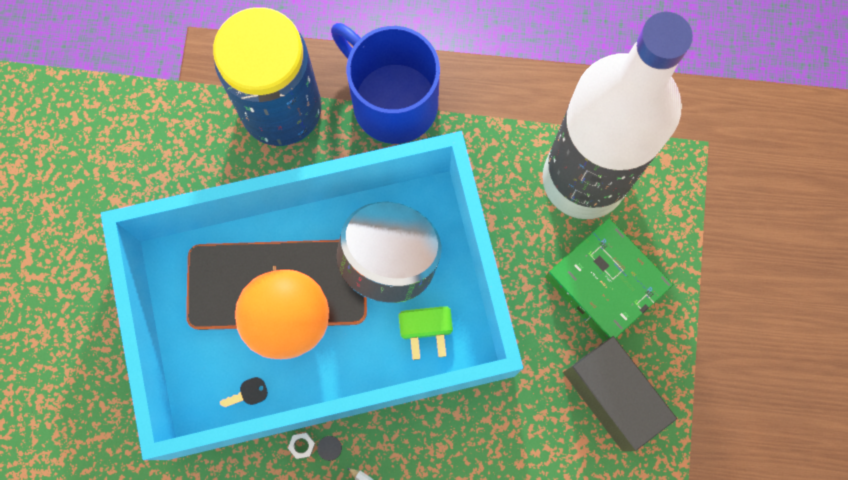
I'd like the distance from the camera to the surface at (803, 270). Use millimeters.
The depth is 859mm.

Depth estimate for the coin near (329, 448), please. Use millimeters.
Looks like 822mm.

How far into the scene is the surface at (229, 246), counting from the camera, in millimeters?
Depth: 851mm.

Please report the distance between the lens and the mug near (391, 81). Use millimeters.
It's roughly 892mm from the lens.

Which is closer to the camera if you compare the surface at (602, 228) and the surface at (618, 36)?
It's the surface at (602, 228).

